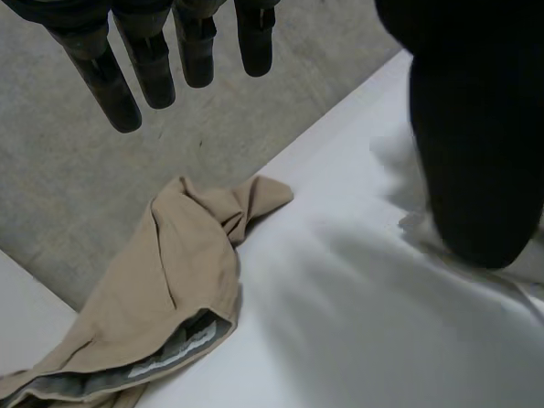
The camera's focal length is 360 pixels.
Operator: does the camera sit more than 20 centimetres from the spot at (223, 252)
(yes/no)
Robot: Yes
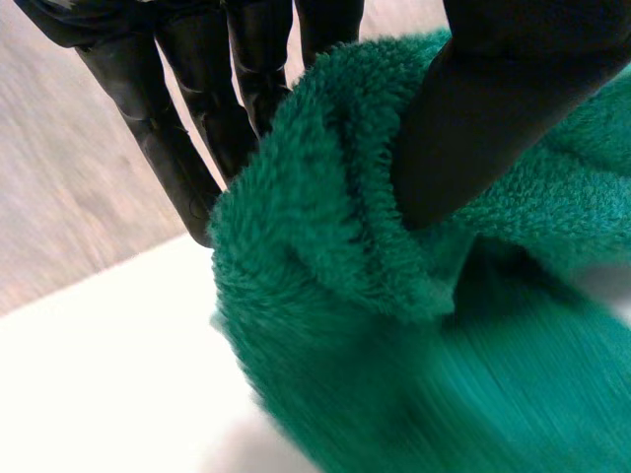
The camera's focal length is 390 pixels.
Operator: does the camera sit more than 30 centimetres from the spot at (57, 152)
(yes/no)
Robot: Yes
